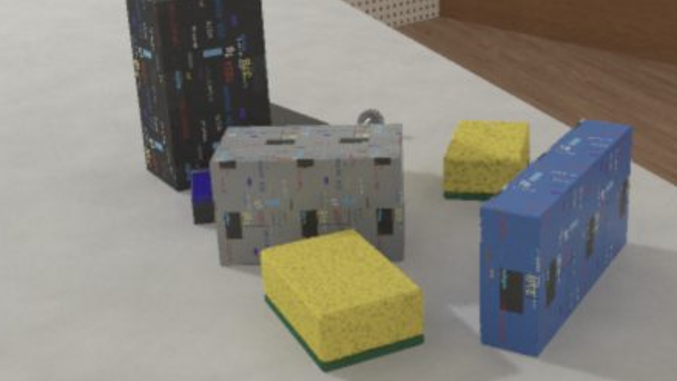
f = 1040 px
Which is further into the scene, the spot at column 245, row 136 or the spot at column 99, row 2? spot at column 99, row 2
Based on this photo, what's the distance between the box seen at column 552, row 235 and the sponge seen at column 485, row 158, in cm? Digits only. 22.2
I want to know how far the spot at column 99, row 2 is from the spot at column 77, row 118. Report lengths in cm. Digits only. 57.1
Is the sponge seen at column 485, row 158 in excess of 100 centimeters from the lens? No.
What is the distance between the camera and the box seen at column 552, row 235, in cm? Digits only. 58.3
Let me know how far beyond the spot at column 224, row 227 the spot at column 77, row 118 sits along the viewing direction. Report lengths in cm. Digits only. 34.1
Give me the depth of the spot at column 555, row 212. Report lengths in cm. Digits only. 58.1
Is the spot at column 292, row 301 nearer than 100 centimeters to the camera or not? Yes.
